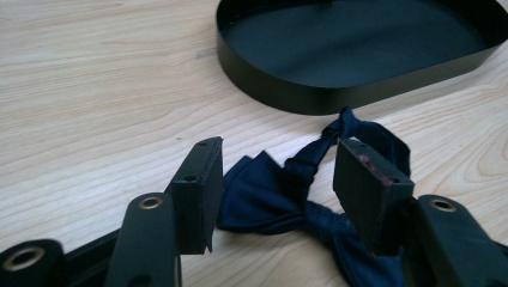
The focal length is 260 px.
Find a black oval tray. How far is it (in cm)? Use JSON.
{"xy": [336, 101], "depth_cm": 18.6}
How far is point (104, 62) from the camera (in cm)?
20.8
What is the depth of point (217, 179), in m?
0.093
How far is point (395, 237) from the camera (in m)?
0.074
